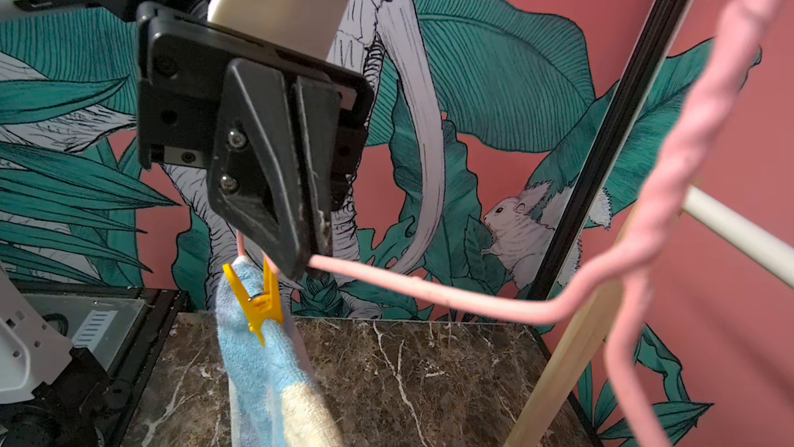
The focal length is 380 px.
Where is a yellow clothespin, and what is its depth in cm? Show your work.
Location: (261, 308)
Endpoints: (241, 307), (279, 290)
Size in pixels = sqrt((279 - 241)**2 + (307 - 290)**2) = 42 px
Real size ~ 2.2 cm
Depth = focal length * real size / size in pixels = 380 * 2.2 / 42 = 19.9 cm
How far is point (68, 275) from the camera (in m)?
0.670
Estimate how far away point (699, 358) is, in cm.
51.4
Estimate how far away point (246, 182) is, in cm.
17.1
